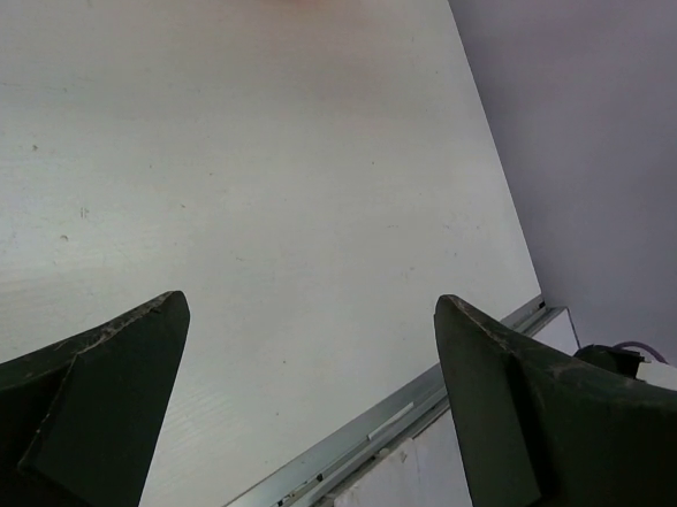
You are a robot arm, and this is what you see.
the surface at 329,338 distance to camera (mm): 387
depth difference (the surface at 369,243 farther than the surface at 62,485) (mm): 375
distance between the surface at 369,243 and the surface at 329,338 (mm): 114
distance camera to the surface at 318,155 (mm): 430
distance from camera to the surface at 617,351 (mm): 496
depth at the surface at 221,402 (mm): 303
